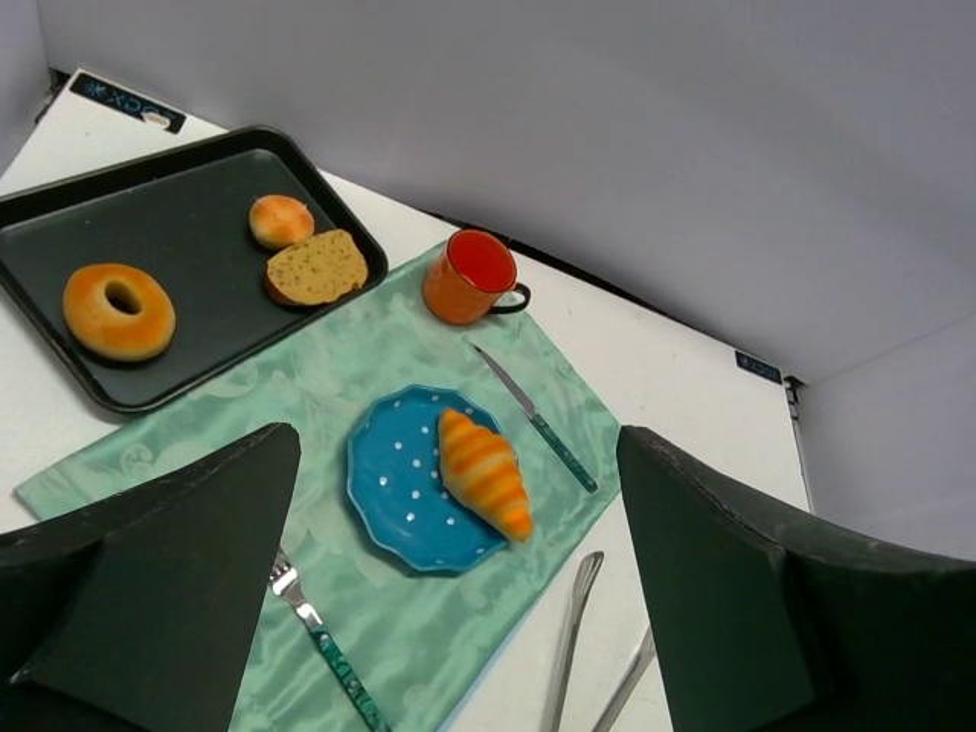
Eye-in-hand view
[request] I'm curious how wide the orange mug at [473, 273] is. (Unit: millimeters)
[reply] The true width of the orange mug at [473, 273] is 111 mm.
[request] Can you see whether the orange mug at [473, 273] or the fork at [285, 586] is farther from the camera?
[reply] Of the orange mug at [473, 273] and the fork at [285, 586], the camera is farther from the orange mug.
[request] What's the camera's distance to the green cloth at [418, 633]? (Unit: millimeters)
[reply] The green cloth at [418, 633] sits 557 mm from the camera.
